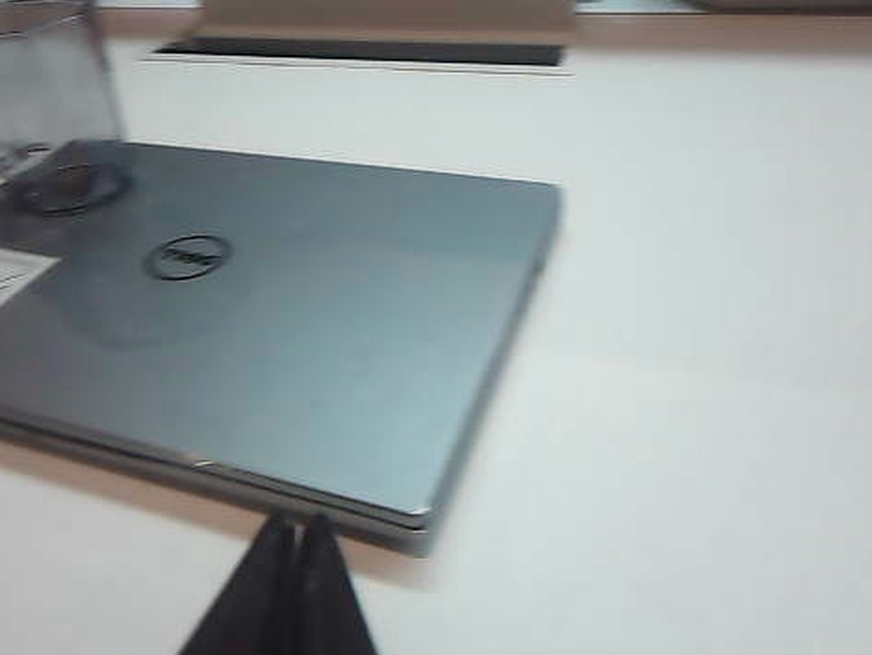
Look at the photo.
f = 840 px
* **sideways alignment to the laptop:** left: 4 cm
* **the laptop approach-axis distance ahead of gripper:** 21 cm
